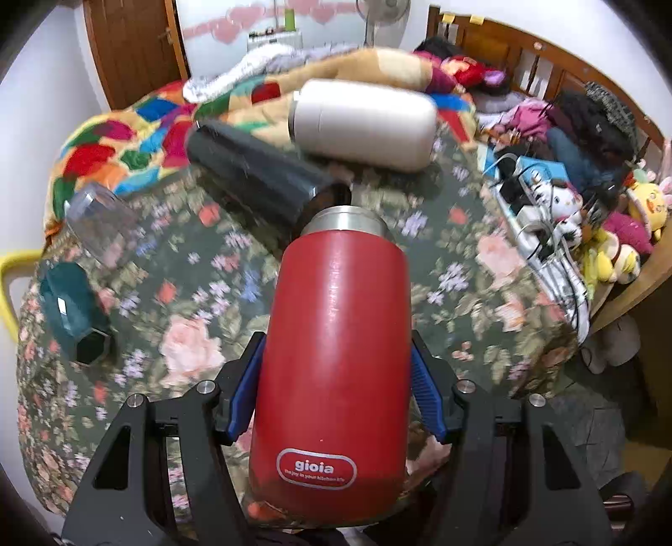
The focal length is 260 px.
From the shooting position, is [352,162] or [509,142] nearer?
[352,162]

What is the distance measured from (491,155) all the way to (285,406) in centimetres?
82.2

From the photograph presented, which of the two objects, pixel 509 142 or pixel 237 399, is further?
pixel 509 142

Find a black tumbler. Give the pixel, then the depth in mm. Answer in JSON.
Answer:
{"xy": [256, 171], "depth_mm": 172}

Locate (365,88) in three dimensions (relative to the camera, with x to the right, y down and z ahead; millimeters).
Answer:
(27, -172, 198)

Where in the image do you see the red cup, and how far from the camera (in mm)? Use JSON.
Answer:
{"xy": [336, 357], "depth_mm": 77}

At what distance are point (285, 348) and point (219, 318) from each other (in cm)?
11.6

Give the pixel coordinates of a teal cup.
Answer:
(75, 313)

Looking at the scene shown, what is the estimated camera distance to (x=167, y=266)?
19.7 cm

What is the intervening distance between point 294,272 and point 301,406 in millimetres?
49

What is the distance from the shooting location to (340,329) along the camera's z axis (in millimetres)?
82

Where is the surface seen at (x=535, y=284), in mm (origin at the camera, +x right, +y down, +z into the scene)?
(181, 13, 185)

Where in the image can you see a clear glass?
(100, 223)

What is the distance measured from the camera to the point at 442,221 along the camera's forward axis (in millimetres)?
219

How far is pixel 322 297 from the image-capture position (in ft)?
0.284

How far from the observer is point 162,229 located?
0.720ft

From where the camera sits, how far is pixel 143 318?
0.172 m

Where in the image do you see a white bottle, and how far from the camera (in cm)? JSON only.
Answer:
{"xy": [365, 124], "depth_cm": 20.0}

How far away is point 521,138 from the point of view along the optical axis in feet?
2.028

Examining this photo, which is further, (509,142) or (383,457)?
(509,142)

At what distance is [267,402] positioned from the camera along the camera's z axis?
76 mm

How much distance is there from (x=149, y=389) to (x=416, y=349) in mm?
191
